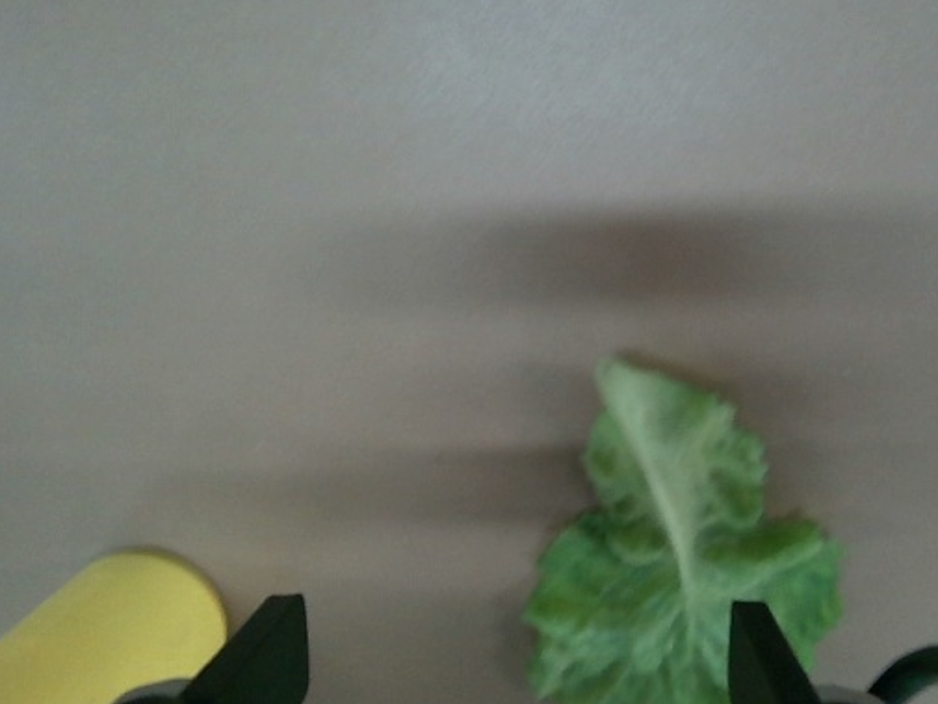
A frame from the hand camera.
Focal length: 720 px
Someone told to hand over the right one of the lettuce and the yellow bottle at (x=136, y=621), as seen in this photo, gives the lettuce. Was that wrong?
no
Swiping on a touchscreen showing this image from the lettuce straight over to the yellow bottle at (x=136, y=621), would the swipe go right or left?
left
